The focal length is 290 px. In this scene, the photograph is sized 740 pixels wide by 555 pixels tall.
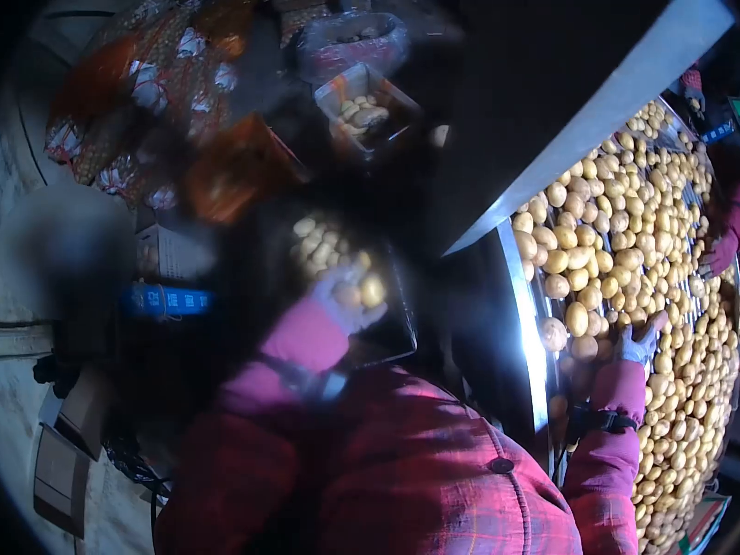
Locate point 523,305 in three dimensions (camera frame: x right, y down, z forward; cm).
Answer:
(21.7, 4.0, 36.3)

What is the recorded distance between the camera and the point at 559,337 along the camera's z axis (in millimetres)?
359

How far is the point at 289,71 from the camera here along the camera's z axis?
4.305 feet

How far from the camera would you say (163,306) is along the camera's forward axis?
515mm

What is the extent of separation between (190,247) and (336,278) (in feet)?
3.849

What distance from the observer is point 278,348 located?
337 mm

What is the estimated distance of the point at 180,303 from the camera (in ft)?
1.910

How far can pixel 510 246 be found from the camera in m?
0.374

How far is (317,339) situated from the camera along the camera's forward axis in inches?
14.44

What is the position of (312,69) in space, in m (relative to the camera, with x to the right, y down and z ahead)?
(-0.305, -1.046, 1.132)

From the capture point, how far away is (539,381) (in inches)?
13.54

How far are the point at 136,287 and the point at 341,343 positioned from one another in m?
0.452

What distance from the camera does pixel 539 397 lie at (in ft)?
1.125

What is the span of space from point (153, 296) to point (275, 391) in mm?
407

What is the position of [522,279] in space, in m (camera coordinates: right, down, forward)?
(0.218, 0.003, 0.368)
